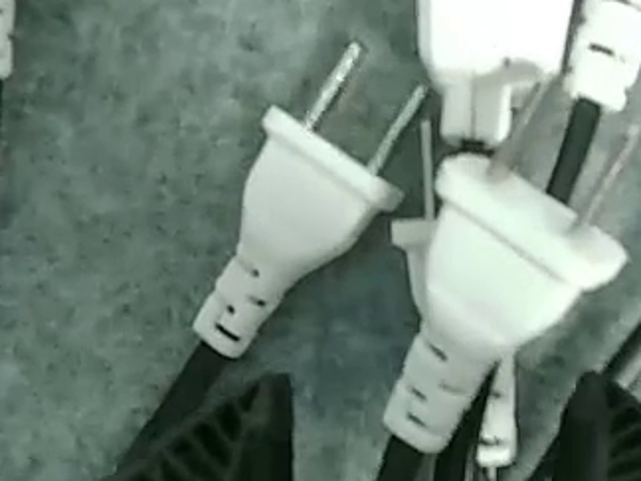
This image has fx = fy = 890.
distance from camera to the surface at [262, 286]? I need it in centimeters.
14.3 centimeters.

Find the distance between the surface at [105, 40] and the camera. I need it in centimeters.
16.0 centimeters.

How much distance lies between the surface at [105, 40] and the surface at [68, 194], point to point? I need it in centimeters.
2.8 centimeters.

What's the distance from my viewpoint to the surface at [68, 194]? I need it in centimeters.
16.2 centimeters.

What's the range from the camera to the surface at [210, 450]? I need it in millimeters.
111 millimeters.

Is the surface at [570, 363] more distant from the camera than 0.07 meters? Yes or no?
Yes.

